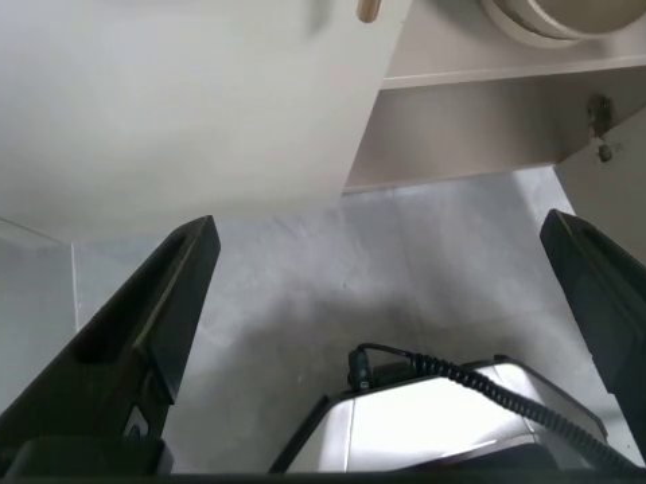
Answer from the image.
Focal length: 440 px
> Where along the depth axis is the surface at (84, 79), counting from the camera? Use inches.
Roughly 11.3 inches from the viewpoint.
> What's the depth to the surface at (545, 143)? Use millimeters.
Approximately 667 millimeters.
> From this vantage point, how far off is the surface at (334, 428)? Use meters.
That's 0.486 meters.
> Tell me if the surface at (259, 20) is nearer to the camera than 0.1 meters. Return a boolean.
false
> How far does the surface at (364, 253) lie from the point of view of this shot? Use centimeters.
75.8 centimeters, roughly.
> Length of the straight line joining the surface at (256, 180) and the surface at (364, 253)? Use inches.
approx 11.9 inches
